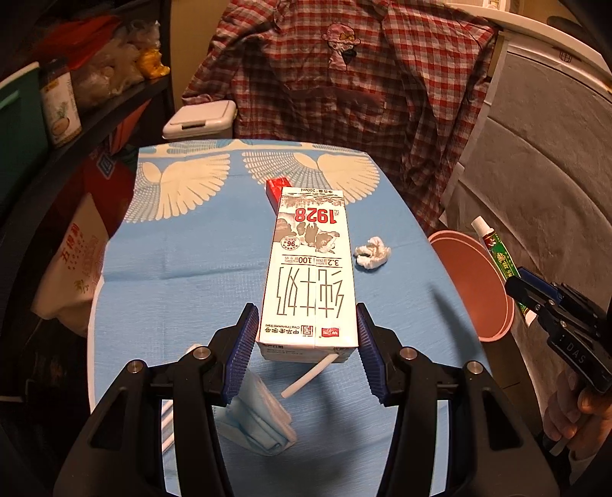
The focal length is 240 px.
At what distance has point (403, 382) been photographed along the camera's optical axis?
6.5 cm

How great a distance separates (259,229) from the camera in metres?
0.313

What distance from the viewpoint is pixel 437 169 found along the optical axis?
1.852 ft

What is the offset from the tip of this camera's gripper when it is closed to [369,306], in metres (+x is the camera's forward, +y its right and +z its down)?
(0.124, 0.072, 0.031)

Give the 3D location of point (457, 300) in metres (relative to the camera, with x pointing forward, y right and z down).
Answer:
(0.265, 0.203, 0.069)

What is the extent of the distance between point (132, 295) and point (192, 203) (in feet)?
0.557

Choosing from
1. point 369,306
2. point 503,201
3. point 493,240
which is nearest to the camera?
point 493,240

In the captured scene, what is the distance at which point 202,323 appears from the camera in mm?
220

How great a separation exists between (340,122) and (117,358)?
0.756 m

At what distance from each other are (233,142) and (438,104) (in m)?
0.479

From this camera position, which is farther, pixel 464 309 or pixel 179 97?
pixel 179 97

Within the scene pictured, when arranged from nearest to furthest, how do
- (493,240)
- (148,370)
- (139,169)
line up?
(148,370)
(493,240)
(139,169)

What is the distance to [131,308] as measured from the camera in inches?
8.21

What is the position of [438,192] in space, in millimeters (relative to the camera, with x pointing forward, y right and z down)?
(590, 380, -164)

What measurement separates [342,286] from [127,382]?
107 mm

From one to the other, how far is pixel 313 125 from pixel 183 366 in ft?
2.537

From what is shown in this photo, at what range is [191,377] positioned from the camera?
6.1 centimetres

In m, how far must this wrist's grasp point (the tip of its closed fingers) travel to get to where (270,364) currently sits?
0.110

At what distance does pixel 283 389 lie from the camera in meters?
0.188

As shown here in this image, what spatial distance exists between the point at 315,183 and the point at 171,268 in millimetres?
273

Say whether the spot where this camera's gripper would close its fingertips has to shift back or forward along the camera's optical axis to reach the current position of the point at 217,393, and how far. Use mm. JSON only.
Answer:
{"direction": "back", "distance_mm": 71}

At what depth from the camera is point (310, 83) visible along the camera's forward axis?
0.584 metres

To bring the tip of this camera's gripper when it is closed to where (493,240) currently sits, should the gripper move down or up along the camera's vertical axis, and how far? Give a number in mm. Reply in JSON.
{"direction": "up", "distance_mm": 43}

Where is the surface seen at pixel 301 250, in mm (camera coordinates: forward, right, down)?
(134, -3, 1)

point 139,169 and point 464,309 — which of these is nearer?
point 464,309

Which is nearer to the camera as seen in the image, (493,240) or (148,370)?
(148,370)

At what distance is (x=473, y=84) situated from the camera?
1.199ft
